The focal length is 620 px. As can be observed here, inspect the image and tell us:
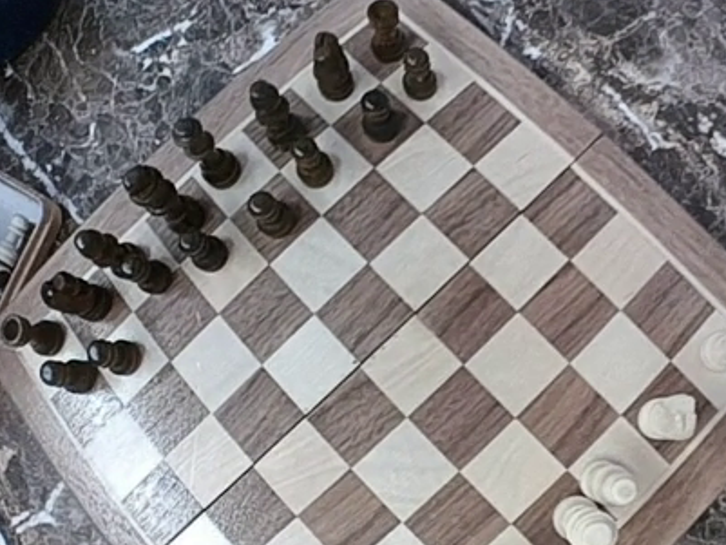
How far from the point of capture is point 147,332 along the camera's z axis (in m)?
0.267

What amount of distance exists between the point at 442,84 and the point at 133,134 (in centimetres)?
16.9

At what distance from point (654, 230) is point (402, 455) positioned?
0.140 meters

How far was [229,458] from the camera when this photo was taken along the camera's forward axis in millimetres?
249

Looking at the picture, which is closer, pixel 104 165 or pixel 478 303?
pixel 478 303

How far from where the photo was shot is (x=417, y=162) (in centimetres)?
26.5

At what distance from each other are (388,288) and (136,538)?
158 mm

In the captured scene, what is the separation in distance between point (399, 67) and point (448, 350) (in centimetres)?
13.1

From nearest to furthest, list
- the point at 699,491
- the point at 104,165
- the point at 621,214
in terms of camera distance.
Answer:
1. the point at 699,491
2. the point at 621,214
3. the point at 104,165

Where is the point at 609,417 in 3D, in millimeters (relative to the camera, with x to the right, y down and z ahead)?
(97, 58, 228)

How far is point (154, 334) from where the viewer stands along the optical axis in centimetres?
26.6

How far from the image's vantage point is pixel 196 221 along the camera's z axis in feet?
0.883

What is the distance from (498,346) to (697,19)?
0.718ft

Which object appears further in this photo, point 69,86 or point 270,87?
point 69,86

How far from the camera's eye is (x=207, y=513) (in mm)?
245

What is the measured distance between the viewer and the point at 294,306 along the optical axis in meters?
0.259

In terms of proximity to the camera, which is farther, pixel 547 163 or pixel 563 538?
pixel 547 163

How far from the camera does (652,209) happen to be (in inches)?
9.59

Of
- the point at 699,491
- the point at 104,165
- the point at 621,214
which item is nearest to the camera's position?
the point at 699,491

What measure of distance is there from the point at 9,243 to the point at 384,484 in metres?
0.236

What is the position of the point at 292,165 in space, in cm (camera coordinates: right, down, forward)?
(-3.2, -4.7, 27.3)

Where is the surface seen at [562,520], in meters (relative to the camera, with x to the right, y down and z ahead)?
(0.073, 0.093, 0.210)

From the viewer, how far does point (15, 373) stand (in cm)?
27.3
